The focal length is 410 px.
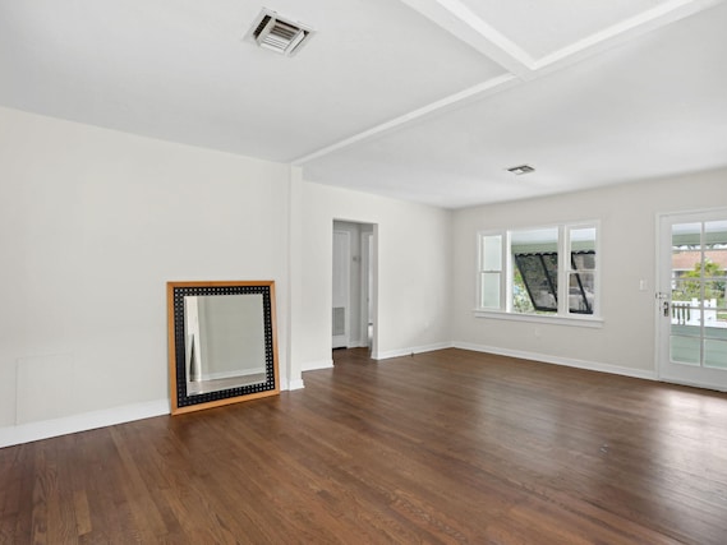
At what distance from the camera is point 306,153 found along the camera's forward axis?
14.3 feet

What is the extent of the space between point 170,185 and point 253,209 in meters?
0.87

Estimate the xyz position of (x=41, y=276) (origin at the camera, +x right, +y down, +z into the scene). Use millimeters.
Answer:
(-2601, 30, 3349)

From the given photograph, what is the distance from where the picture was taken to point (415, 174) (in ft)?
16.7

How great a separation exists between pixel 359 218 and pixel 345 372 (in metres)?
2.28

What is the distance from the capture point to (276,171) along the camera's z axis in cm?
473

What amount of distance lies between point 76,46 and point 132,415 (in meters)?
2.96

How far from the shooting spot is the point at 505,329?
22.3ft

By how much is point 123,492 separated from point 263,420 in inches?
51.6

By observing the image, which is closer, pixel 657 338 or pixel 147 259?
pixel 147 259

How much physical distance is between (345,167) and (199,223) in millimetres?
1777

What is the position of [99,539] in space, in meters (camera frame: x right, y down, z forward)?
(-1.32, 1.33, 2.06)

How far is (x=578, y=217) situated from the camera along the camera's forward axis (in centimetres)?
592

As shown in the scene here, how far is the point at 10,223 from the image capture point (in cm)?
325

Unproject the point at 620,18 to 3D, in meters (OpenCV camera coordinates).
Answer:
(1.27, -1.25, 1.97)

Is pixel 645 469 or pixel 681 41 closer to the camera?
pixel 681 41

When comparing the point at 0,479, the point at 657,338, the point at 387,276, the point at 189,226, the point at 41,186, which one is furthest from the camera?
the point at 387,276

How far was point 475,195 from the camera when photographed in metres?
6.33

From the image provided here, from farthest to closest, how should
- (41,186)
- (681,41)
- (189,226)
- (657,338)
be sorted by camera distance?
(657,338) → (189,226) → (41,186) → (681,41)

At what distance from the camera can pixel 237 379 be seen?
4323mm

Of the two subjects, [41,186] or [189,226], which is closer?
[41,186]

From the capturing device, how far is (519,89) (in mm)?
2764

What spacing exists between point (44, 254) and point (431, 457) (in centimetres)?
345
